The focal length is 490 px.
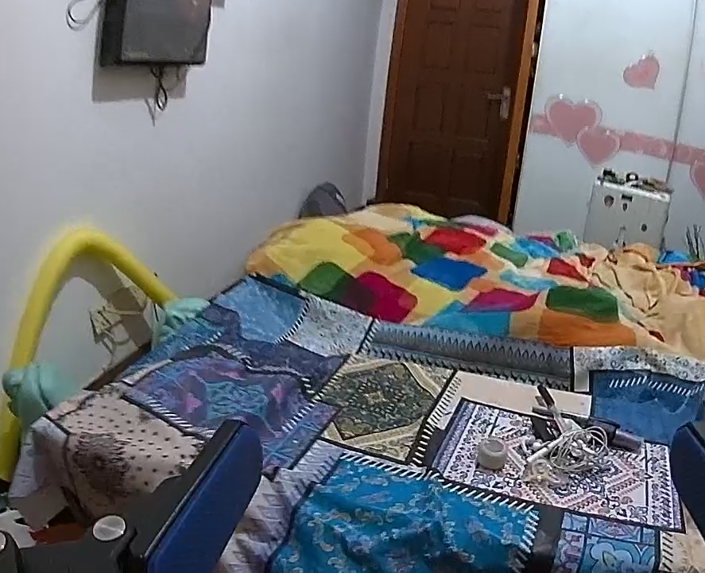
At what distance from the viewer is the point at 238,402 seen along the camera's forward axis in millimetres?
628

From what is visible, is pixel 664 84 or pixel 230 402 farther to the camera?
pixel 664 84

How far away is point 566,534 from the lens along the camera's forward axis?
439 millimetres

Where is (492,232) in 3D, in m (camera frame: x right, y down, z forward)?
(0.420, -0.165, 1.427)

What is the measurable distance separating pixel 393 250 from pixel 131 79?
3.049 feet

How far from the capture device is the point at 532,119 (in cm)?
219.7

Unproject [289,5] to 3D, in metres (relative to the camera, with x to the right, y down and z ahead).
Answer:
(-0.337, -1.218, 1.889)

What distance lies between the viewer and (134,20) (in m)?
1.08

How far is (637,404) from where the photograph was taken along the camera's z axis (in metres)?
0.65

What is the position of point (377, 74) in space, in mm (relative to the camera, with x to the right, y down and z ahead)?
(113, -1394, 3014)

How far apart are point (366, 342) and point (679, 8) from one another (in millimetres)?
2262

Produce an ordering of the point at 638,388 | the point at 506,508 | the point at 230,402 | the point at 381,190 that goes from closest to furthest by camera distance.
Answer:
the point at 506,508
the point at 230,402
the point at 638,388
the point at 381,190

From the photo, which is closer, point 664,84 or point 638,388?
point 638,388

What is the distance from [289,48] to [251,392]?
5.943ft

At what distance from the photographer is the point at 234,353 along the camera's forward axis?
76.6 centimetres

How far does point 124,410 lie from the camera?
1.918 ft

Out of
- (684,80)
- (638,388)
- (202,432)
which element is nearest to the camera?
(202,432)

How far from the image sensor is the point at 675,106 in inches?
74.56

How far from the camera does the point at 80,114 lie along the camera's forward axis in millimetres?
1104

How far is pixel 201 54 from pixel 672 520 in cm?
163.2

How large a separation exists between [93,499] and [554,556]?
56.3 cm

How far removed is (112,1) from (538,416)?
1382 mm

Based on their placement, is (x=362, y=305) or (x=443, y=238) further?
(x=443, y=238)
